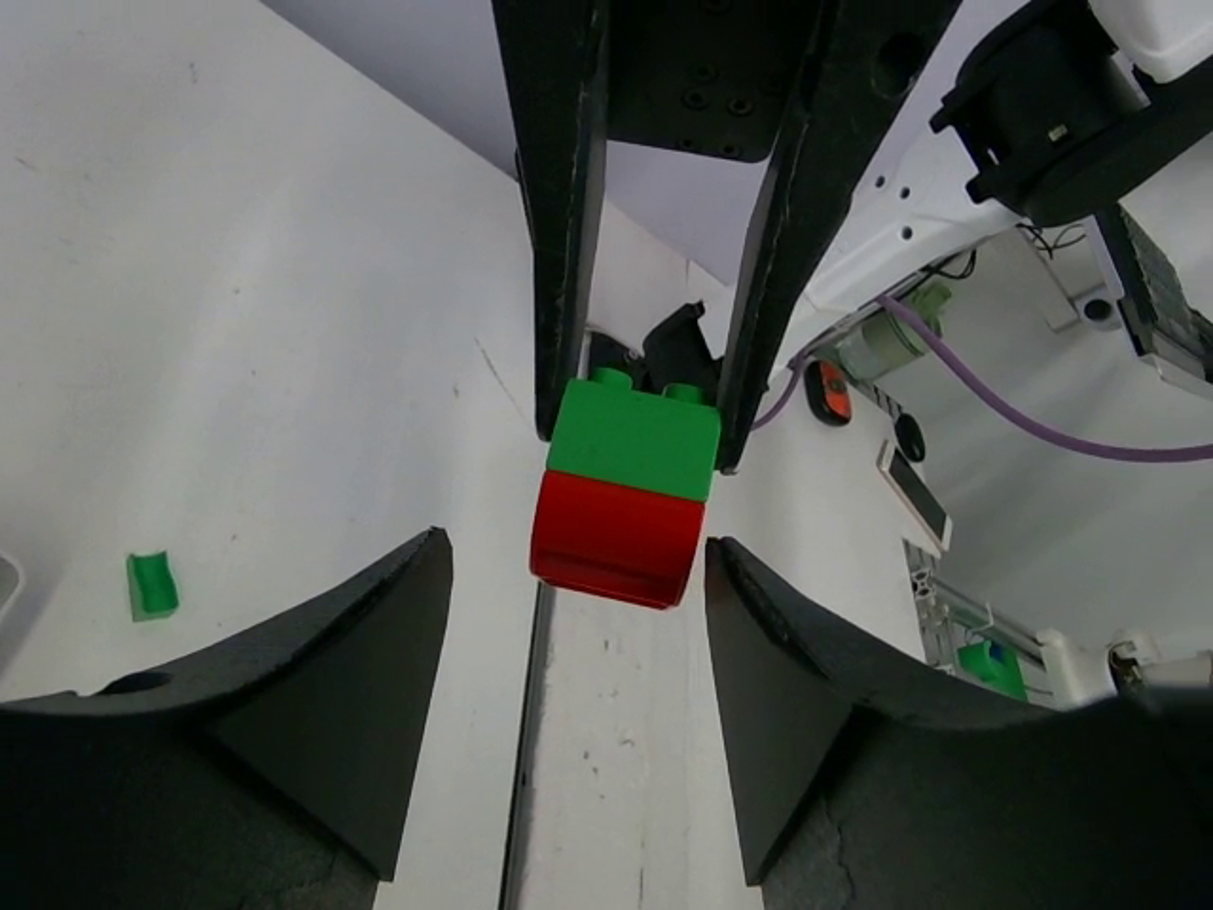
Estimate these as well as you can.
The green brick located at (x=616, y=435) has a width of 0.018 m.
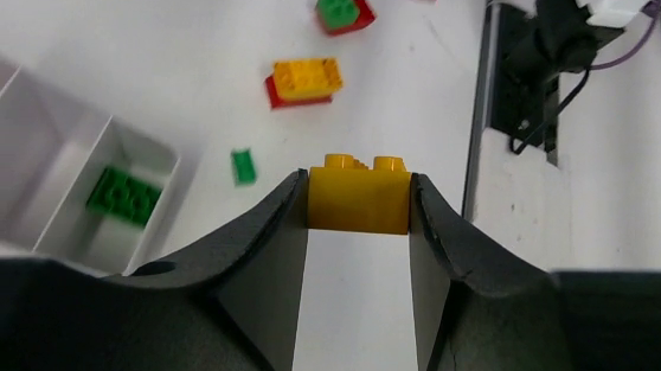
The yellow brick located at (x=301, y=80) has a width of 0.035 m.
